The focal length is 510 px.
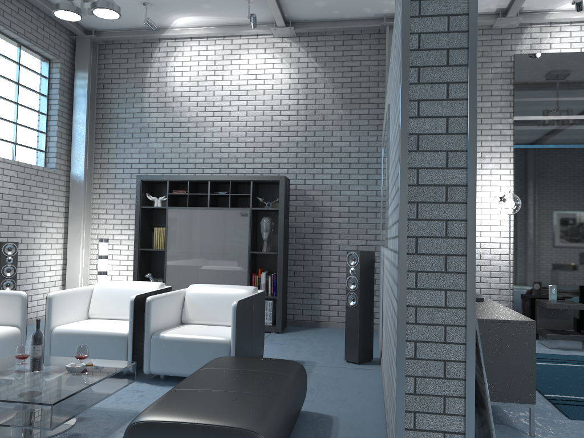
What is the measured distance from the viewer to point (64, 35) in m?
6.91

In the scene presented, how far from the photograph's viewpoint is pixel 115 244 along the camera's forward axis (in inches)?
280

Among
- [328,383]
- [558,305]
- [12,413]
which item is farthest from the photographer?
[558,305]

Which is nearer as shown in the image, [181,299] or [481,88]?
[181,299]

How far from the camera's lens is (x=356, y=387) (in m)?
3.93

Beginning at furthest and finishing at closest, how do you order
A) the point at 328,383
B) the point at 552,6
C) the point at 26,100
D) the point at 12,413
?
the point at 26,100 > the point at 552,6 > the point at 328,383 > the point at 12,413

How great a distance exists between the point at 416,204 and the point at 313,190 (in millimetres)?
4625

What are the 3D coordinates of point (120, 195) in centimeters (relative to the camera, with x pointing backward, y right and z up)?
(-714, -243, 33)

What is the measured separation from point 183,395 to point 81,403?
0.64 metres

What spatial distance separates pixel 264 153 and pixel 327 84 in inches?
49.0

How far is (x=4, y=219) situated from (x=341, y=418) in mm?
4649

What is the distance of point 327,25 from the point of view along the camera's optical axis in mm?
6581

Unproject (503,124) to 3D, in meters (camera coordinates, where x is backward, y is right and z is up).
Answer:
(-6.39, 2.67, 1.20)

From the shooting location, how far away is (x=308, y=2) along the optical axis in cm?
610

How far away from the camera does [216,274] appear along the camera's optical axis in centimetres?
627

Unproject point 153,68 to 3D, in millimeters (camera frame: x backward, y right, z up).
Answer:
(-7152, -1956, 2133)

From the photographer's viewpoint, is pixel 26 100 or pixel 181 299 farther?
pixel 26 100

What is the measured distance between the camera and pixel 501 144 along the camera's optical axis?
638 centimetres

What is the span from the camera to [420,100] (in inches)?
83.9

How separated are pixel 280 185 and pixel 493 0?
3314mm

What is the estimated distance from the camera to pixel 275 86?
687 centimetres

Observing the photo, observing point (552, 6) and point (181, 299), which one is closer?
point (181, 299)

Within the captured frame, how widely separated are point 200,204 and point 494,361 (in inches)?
179
